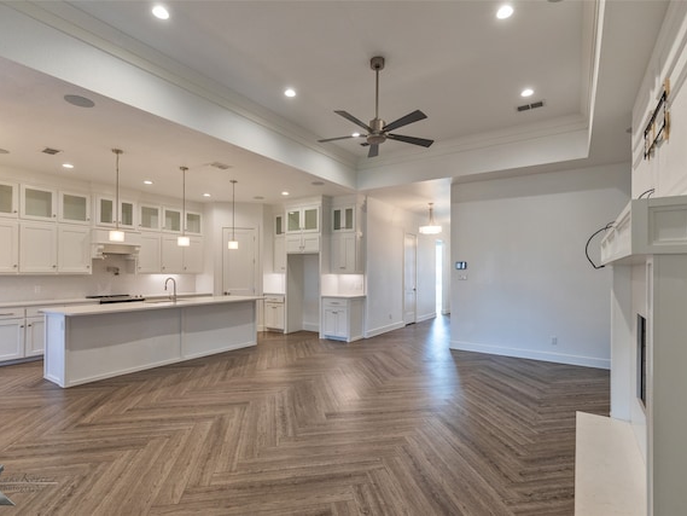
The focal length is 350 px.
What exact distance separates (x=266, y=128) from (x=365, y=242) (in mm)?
3170

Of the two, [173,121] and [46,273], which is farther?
[46,273]

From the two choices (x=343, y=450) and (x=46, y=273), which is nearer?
(x=343, y=450)

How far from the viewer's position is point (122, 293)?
687 cm

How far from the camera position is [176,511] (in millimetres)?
2104

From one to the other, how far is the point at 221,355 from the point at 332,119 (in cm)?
416

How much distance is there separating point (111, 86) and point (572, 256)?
20.3 ft

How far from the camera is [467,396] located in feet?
12.9

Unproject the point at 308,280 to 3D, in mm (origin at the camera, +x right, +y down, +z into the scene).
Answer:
(-818, 536, 8103)

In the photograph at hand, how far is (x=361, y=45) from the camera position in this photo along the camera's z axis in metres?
3.35

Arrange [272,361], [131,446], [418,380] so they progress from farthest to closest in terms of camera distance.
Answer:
[272,361] → [418,380] → [131,446]

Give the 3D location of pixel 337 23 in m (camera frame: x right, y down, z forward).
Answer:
(-0.05, -2.07, 3.06)

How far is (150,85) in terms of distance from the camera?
3451 mm

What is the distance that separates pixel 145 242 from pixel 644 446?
7690 mm

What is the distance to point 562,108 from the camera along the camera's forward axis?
180 inches

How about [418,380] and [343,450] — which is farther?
[418,380]

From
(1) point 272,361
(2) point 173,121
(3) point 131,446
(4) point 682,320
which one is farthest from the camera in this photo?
(1) point 272,361

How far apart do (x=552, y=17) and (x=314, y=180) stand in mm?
3852

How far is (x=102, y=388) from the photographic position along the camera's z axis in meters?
4.15

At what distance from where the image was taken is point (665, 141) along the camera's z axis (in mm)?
2080

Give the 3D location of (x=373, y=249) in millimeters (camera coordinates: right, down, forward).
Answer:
(643, -180, 7374)

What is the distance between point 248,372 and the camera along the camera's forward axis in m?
4.83

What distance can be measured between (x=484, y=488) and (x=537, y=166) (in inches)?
177
